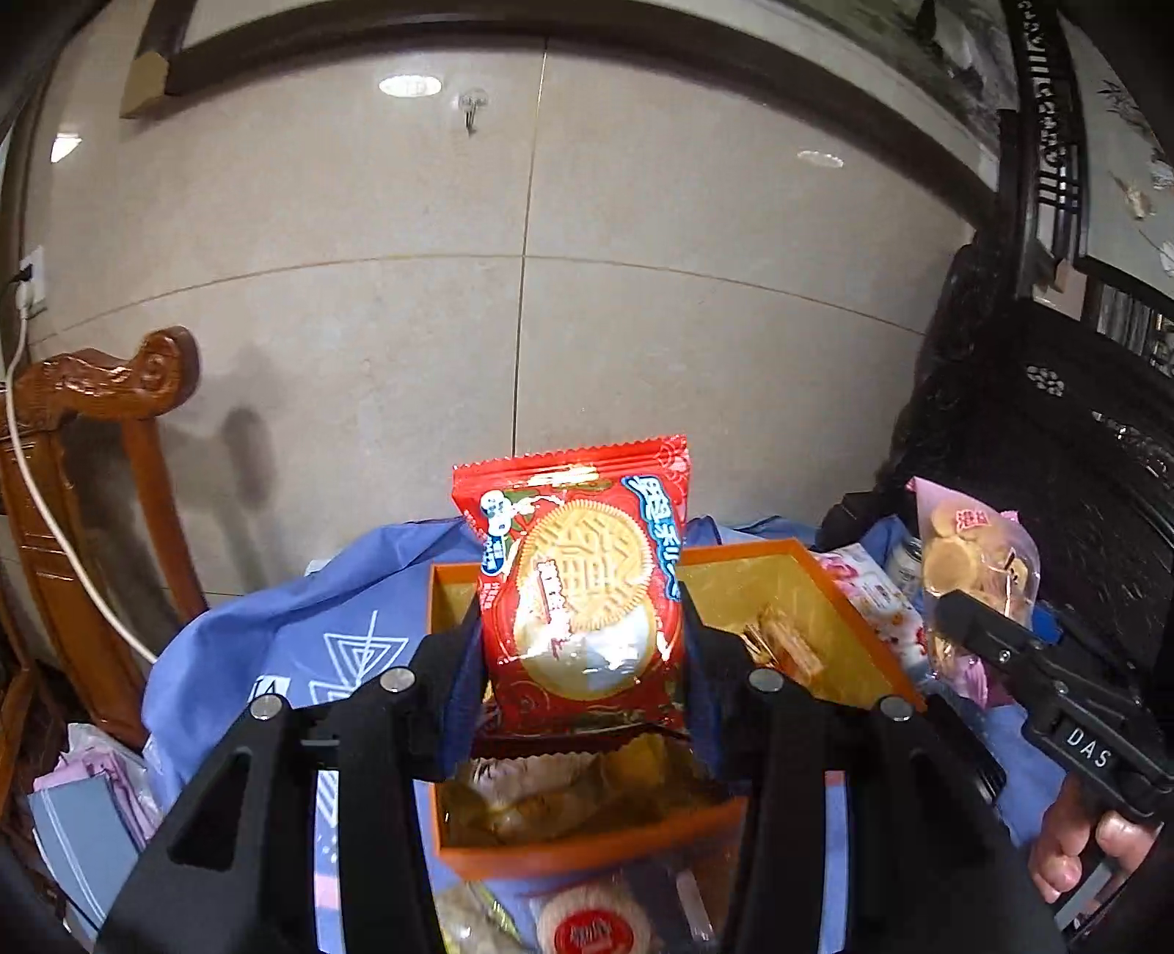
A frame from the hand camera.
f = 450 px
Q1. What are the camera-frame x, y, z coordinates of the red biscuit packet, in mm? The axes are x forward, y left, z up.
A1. (103, 0, -11)

